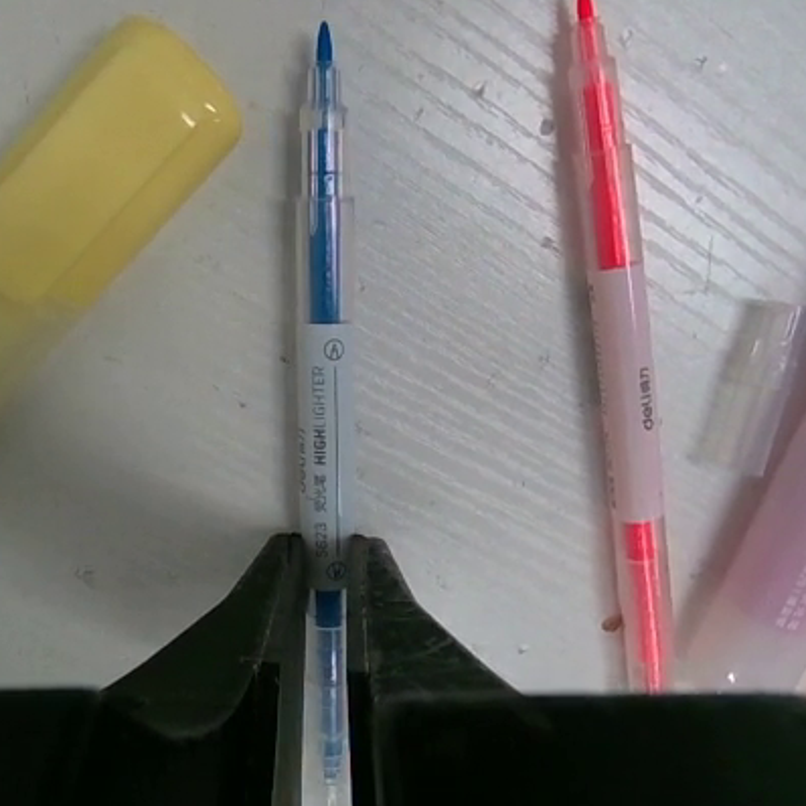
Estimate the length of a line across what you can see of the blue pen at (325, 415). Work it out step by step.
Actual size ≈ 14.9 cm
Opposite edges: (322, 23), (329, 800)
Size in pixels = sqrt((329 - 322)^2 + (800 - 23)^2) = 777 px
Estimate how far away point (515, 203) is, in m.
0.139
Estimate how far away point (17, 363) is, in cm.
12.9
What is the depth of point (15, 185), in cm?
11.4
